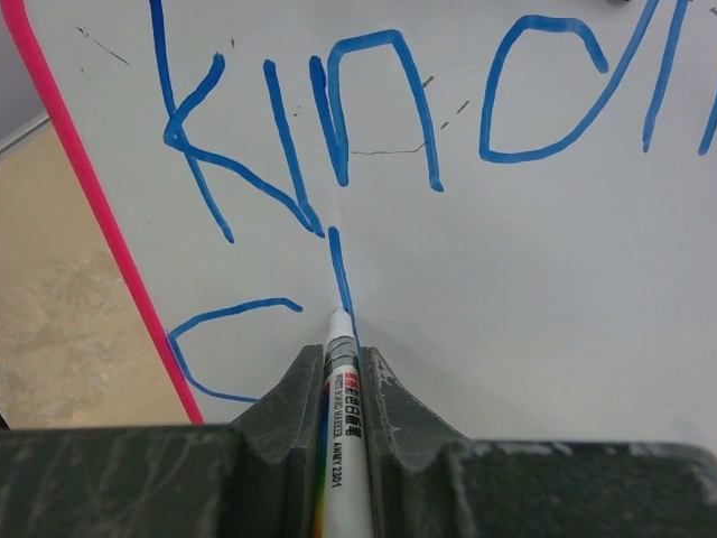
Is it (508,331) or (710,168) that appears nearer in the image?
(710,168)

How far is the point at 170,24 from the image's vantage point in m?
0.125

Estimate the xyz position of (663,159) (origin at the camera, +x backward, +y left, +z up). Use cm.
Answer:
(-15.8, -9.9, 3.5)

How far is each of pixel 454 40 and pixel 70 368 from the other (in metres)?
0.344

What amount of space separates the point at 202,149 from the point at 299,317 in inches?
2.75

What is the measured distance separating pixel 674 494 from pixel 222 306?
160 mm

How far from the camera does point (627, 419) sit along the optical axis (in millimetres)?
232

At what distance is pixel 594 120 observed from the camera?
0.149 m

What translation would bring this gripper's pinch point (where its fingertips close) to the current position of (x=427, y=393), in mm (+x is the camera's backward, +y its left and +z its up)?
(-62, -34, -26)

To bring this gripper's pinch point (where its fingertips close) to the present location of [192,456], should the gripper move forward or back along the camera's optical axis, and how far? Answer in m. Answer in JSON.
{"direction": "back", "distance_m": 0.114}

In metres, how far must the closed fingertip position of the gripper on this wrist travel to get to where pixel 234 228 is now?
0.056

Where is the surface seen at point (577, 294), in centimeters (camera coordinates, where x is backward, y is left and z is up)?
(-18.5, -8.3, -1.0)

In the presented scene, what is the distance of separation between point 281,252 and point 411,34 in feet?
0.256

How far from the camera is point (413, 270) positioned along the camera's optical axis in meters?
0.174

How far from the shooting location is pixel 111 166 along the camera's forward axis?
144 millimetres

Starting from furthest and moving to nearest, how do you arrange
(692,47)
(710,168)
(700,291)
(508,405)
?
(508,405) → (700,291) → (710,168) → (692,47)

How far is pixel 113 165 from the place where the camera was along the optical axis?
0.471ft

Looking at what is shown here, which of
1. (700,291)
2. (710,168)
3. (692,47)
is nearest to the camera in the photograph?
(692,47)

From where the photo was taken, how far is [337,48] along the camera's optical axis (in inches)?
5.19

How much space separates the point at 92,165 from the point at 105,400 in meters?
0.248

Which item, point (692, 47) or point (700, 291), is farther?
point (700, 291)

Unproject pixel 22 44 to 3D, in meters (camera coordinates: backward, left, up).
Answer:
(-0.124, 0.087, 0.058)

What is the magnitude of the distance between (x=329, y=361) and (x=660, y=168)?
4.92 inches

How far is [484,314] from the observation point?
0.188 metres

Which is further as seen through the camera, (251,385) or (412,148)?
(251,385)

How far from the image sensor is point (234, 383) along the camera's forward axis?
0.648 feet

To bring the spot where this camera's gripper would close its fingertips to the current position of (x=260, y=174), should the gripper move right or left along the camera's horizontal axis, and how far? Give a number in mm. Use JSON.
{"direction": "left", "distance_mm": 26}
